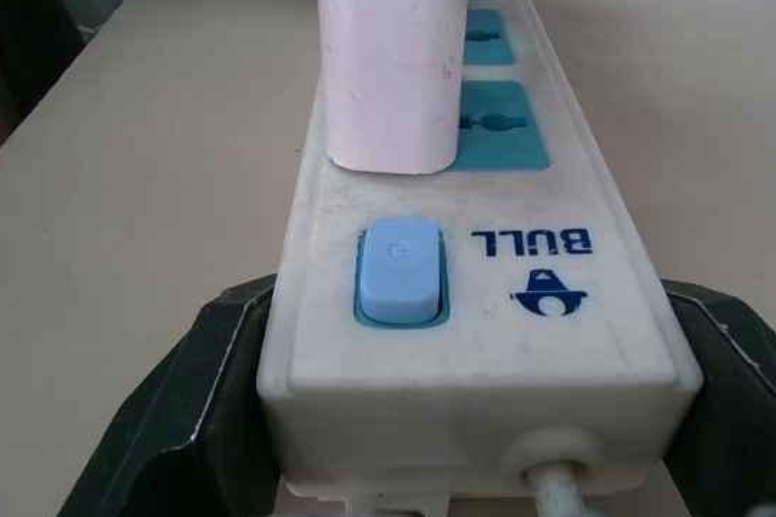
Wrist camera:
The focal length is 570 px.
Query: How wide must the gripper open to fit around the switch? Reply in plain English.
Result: Somewhere near 1.1 centimetres.
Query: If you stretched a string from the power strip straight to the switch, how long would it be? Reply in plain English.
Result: About 2.3 centimetres.
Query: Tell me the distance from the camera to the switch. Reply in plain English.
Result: Approximately 7.5 centimetres.
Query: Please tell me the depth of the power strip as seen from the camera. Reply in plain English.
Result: I'd estimate 7.3 centimetres.
